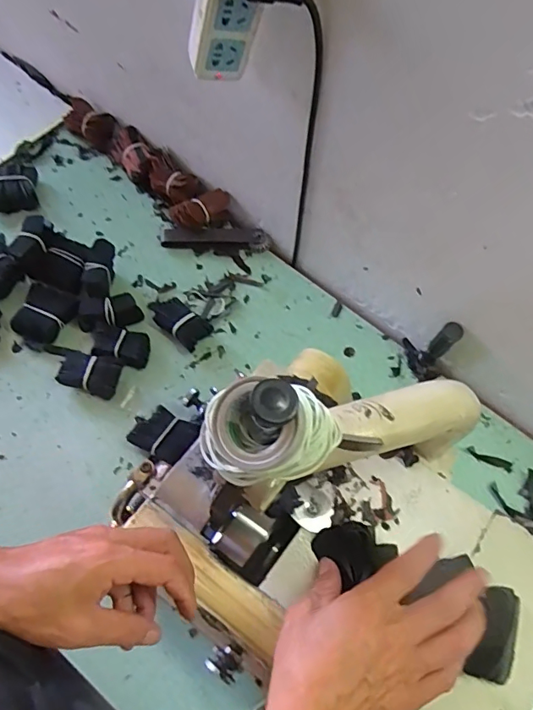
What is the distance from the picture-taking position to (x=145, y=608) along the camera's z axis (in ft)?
1.118

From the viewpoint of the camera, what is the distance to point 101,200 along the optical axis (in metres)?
0.726

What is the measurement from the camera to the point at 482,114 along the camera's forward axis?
16.29 inches

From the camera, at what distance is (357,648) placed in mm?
295

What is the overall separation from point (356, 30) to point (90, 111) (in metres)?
0.429

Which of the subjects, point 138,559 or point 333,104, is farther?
point 333,104

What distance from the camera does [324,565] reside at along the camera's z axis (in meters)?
0.381

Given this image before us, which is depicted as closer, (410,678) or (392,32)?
(410,678)

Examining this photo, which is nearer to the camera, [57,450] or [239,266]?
[57,450]

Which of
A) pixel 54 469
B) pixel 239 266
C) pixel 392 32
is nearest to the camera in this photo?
pixel 392 32

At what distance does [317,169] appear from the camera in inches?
22.85

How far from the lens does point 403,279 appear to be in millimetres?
612

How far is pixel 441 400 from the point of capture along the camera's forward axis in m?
0.352

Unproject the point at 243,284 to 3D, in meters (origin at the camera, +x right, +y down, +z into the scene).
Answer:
(-0.033, -0.094, 0.684)

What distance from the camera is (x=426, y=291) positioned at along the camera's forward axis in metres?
0.597

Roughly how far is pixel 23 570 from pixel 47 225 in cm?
47.9

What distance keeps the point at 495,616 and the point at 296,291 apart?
45.3cm

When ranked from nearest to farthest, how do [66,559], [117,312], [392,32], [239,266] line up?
[66,559] < [392,32] < [117,312] < [239,266]

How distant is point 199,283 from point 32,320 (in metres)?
0.216

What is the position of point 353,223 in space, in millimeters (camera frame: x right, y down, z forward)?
(102, -153, 608)

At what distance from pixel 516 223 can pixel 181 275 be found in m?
0.403

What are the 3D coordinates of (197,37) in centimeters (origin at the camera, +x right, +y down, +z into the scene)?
(-6.3, -28.1, 47.0)

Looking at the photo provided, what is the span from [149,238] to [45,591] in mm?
516
